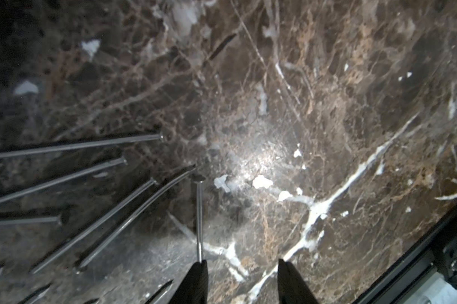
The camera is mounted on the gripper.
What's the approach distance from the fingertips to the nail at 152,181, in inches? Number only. 0.7
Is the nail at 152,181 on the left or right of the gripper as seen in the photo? left
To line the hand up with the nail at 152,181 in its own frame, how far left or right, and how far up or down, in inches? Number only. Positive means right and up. [-1.8, 1.5]
